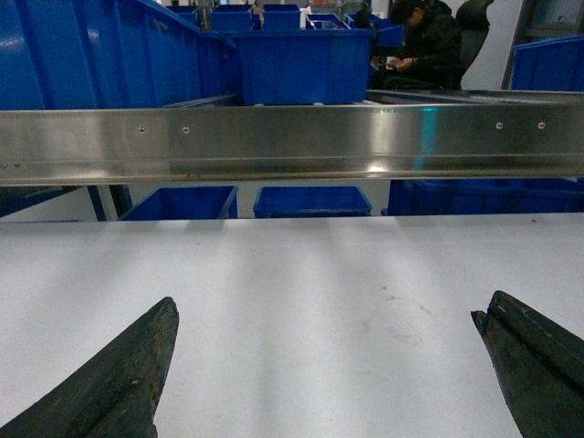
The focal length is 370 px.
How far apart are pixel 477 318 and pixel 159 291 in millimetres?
403

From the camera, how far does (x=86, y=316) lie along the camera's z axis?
1.330 ft

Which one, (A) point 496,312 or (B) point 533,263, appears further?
(B) point 533,263

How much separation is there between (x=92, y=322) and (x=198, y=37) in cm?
68.5

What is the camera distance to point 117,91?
477 mm

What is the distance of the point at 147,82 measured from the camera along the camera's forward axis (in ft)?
1.81

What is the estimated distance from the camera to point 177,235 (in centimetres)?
54.6

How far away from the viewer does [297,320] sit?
1.297 feet

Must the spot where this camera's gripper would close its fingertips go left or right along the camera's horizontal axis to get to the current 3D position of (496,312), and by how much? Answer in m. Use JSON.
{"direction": "right", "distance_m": 0.045}

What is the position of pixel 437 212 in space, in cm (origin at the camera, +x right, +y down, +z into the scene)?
(32.4, -4.2, 87.0)

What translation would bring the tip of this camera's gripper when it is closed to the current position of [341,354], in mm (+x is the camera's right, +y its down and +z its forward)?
(32, 97, 255)

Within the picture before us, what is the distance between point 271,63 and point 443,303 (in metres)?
0.73

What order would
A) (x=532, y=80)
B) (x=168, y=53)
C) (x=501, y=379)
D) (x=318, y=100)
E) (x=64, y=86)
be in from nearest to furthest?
(x=501, y=379), (x=64, y=86), (x=168, y=53), (x=318, y=100), (x=532, y=80)

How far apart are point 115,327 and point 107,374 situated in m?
0.36

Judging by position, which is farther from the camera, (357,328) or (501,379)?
(357,328)

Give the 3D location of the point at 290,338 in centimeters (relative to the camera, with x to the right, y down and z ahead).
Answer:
(-0.9, 10.9, 37.4)

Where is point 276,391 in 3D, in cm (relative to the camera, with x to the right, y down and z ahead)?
(-2.0, 14.0, 32.1)

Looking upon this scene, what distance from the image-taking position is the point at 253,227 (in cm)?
56.7

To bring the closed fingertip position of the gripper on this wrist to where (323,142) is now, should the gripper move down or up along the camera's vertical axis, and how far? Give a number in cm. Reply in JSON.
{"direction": "up", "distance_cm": 13.9}

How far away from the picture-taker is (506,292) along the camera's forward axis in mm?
434

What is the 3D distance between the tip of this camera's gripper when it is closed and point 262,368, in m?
0.27

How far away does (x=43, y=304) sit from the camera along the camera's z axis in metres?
0.42

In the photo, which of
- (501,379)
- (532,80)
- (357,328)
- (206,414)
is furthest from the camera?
(532,80)

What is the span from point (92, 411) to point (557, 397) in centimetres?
9.1

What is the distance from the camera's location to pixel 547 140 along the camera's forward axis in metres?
0.50

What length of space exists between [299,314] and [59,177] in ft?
1.23
